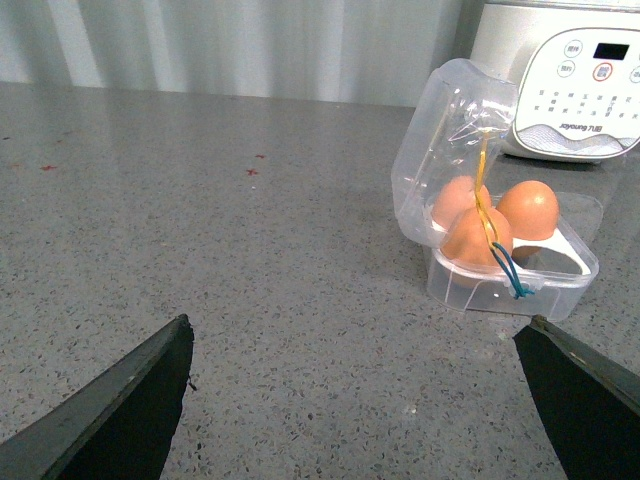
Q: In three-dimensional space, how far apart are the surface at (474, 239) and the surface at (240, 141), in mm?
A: 361 mm
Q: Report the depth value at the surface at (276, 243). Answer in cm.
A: 31.6 cm
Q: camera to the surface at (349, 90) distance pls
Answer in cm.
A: 71.8 cm
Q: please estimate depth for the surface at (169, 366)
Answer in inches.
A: 3.4 in
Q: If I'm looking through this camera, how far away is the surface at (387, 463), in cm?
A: 17.2 cm
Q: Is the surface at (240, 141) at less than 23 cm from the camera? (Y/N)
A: N
